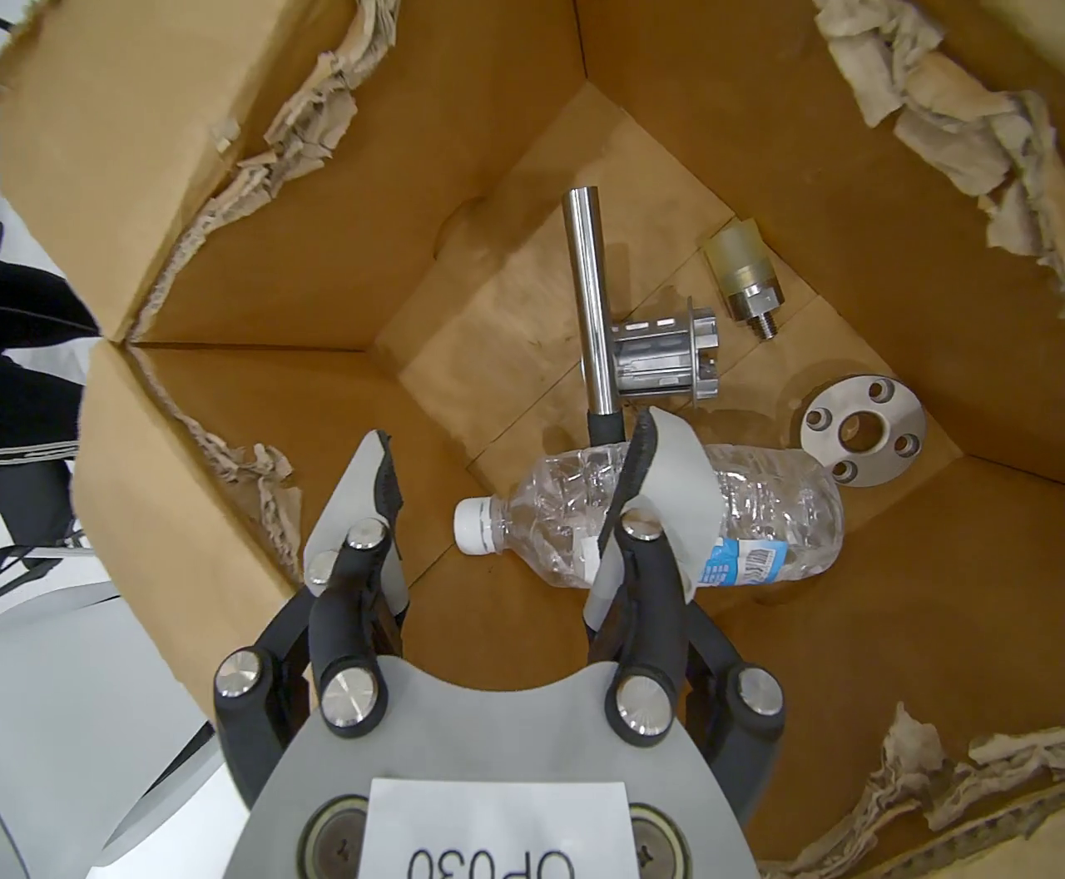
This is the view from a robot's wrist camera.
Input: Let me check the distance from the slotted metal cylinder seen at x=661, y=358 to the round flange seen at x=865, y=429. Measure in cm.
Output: 11.7 centimetres
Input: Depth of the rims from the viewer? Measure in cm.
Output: 19.7 centimetres
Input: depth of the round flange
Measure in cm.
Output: 19.8 centimetres
